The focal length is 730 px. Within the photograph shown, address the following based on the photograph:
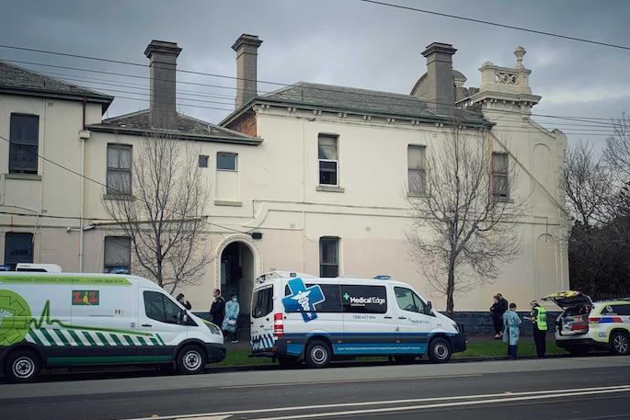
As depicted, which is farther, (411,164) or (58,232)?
(411,164)

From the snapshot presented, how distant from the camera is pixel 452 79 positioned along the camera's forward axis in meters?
32.8

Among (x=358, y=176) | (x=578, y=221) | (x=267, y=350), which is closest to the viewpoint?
(x=267, y=350)

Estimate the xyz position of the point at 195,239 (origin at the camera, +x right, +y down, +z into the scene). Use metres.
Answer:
(-4.15, 1.02, 25.48)

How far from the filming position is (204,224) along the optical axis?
84.4 feet

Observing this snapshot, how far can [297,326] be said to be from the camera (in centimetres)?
1802

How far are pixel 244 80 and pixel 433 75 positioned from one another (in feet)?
28.2

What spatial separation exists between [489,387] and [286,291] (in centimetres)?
662

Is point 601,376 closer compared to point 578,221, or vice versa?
point 601,376

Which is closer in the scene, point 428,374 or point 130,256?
point 428,374

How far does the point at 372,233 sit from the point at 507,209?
6.34 meters

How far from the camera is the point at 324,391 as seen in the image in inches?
500

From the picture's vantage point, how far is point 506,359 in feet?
69.7

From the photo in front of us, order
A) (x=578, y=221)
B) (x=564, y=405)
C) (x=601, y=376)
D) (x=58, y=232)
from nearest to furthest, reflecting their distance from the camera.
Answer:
(x=564, y=405), (x=601, y=376), (x=58, y=232), (x=578, y=221)

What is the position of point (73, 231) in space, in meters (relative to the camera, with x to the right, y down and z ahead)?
(-8.00, 0.70, 24.39)

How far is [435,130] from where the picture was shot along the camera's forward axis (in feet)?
101

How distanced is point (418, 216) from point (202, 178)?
9.01 meters

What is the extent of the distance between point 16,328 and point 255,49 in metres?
17.5

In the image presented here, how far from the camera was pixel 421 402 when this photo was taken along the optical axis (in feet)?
36.0

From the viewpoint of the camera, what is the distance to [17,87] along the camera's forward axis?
944 inches

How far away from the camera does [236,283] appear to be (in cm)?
2856

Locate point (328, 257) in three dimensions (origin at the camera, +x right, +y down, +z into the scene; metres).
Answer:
(0.54, 1.88, 28.63)

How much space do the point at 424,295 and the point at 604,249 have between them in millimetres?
17534
